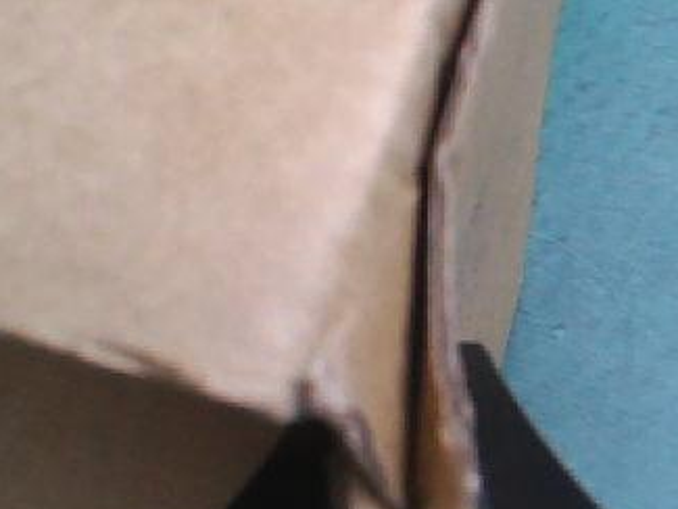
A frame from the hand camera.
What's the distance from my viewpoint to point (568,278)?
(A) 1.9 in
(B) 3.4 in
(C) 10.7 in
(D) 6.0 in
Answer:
(C) 10.7 in
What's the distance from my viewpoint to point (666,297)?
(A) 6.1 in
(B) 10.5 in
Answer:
(B) 10.5 in
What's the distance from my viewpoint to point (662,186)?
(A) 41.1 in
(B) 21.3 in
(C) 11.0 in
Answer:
(C) 11.0 in
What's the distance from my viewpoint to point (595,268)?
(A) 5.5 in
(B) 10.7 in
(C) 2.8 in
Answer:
(B) 10.7 in
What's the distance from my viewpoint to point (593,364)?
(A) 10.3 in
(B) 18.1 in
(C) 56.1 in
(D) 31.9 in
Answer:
(A) 10.3 in
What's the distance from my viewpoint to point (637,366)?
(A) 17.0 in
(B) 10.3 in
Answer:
(B) 10.3 in
